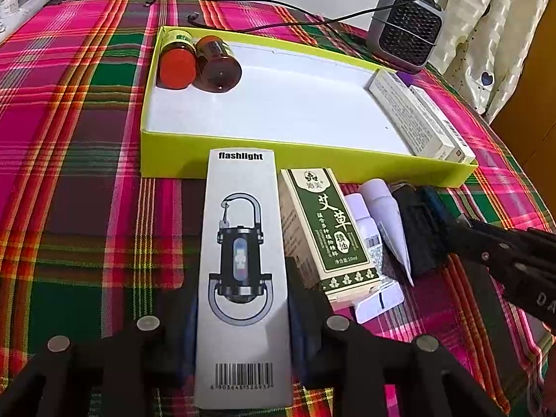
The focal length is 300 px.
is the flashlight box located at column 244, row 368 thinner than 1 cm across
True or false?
false
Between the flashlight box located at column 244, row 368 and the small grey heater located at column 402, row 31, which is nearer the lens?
The flashlight box is the nearer one.
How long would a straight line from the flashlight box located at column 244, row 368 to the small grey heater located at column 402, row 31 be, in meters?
That's roughly 0.487 m.
